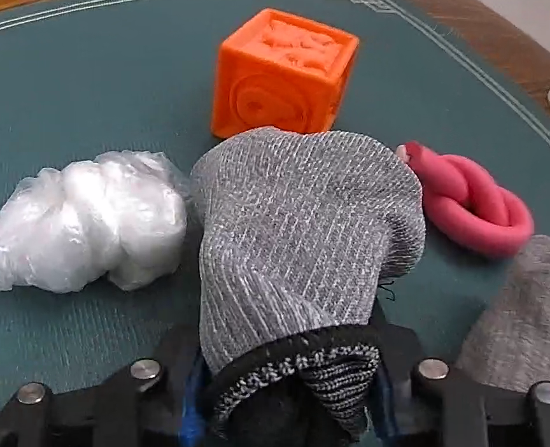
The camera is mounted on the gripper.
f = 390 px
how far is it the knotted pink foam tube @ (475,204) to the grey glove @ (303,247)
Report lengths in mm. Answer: Somewhere around 118 mm.
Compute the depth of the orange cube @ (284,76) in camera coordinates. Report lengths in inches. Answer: Its depth is about 6.1 in.
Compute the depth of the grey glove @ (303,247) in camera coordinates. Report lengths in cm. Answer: The depth is 9.6 cm.
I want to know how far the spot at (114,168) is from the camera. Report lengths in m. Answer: Around 0.127 m.
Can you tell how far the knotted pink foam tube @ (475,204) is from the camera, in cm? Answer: 17.2 cm or so.
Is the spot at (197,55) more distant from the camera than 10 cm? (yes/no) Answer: Yes
